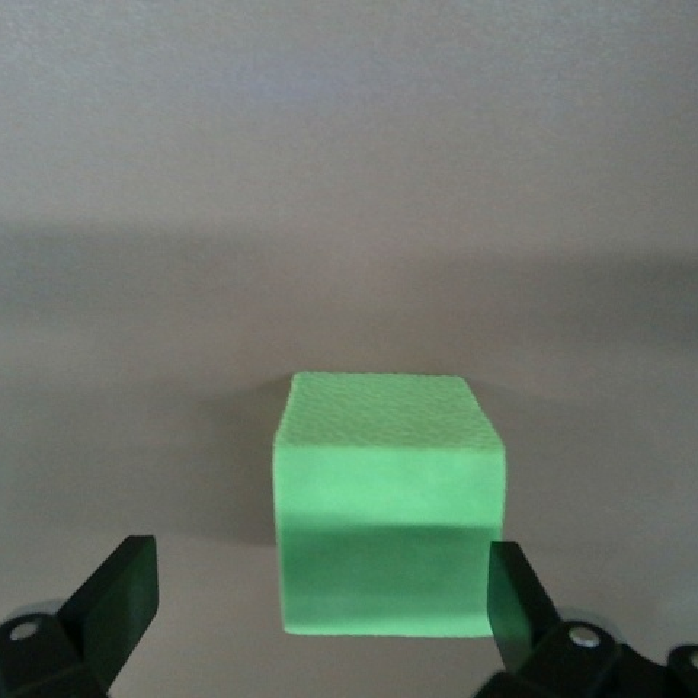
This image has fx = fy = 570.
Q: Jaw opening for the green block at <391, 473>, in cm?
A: Somewhere near 5.7 cm.
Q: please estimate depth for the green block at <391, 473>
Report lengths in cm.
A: It's roughly 13.9 cm from the lens.
